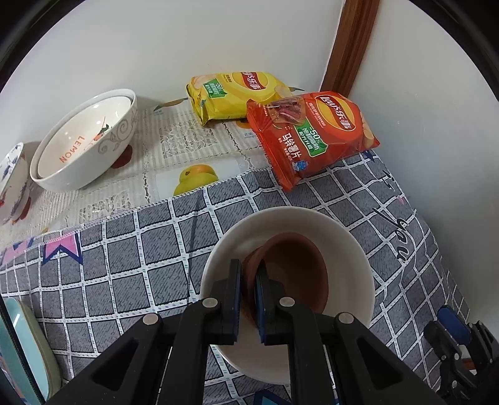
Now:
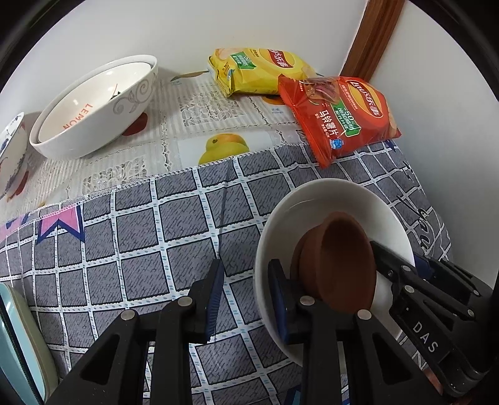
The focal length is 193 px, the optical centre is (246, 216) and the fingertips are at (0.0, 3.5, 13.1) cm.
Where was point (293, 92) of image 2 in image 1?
[259, 118]
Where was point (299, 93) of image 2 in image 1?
[264, 118]
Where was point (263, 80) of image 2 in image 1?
[235, 106]
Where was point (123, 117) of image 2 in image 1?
[108, 155]
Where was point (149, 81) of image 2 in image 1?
[128, 120]
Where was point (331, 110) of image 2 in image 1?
[294, 132]
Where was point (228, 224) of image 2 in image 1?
[197, 249]
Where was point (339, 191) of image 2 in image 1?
[289, 215]
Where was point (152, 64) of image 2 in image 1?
[132, 99]
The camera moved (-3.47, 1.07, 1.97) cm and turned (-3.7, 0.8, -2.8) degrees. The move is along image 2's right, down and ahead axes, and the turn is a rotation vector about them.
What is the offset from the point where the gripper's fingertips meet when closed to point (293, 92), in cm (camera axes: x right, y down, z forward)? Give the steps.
Same point in image 1: (259, 118)
Lens distortion: too large to triangulate
Depth by eye: about 17.9 cm
Right of the camera: about 5.3 cm
Down from the camera: about -13.9 cm
Offset = (right, down, depth) - fingertips = (5.3, -13.9, 17.9) - (0.0, 3.5, 13.1) = (5.3, -17.4, 4.8) cm
Would closing now pinch that exact spot? no
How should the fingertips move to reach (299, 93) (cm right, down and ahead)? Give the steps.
Same point in image 1: (264, 118)
Lens distortion: too large to triangulate
Depth by eye: about 17.5 cm
Right of the camera: about 5.8 cm
Down from the camera: about -13.6 cm
Offset = (right, down, depth) - fingertips = (5.8, -13.6, 17.5) - (0.0, 3.5, 13.1) = (5.8, -17.1, 4.4) cm
Would closing now pinch that exact spot? no
